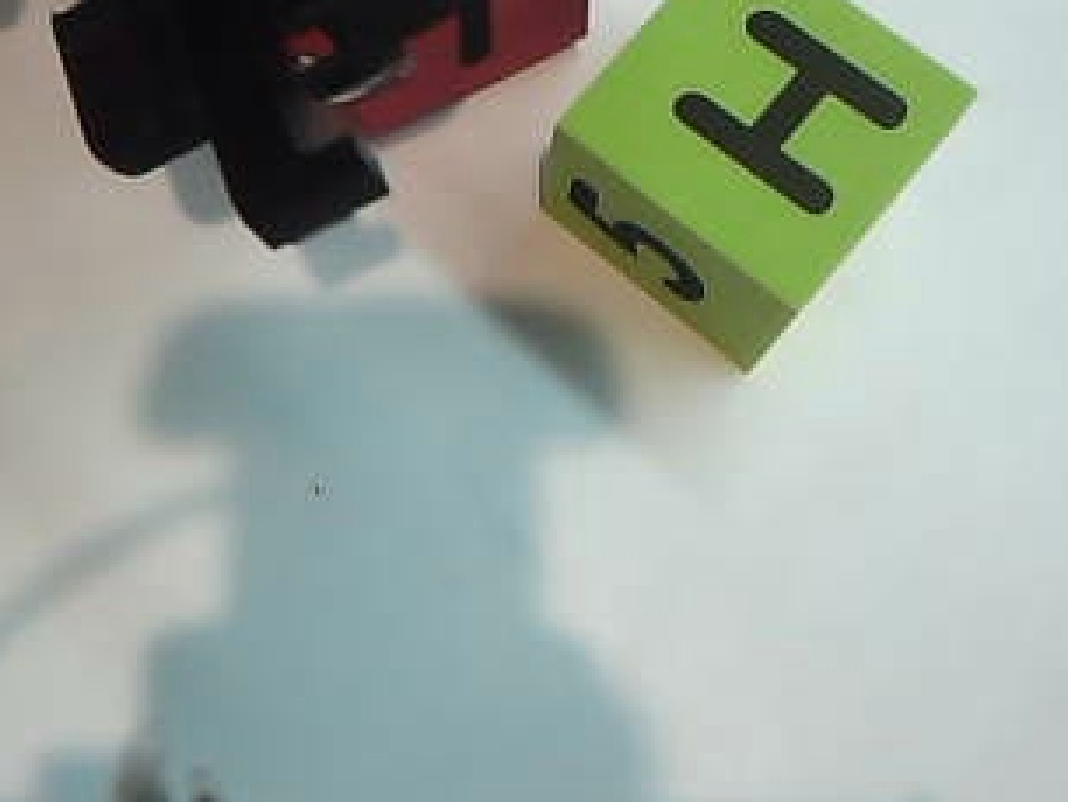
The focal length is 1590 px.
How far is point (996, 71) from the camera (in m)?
0.322
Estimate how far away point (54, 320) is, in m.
0.320
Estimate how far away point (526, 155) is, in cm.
32.4
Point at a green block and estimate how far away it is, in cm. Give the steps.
Position in the image: (761, 117)
Opposite edges: (631, 276), (852, 5)
Span in the image = sqrt((852 - 631)^2 + (276 - 5)^2) = 350 px
Actual span: about 6.4 cm
Distance = focal length * actual span / span in the image = 1590 * 6.4 / 350 = 29.1 cm
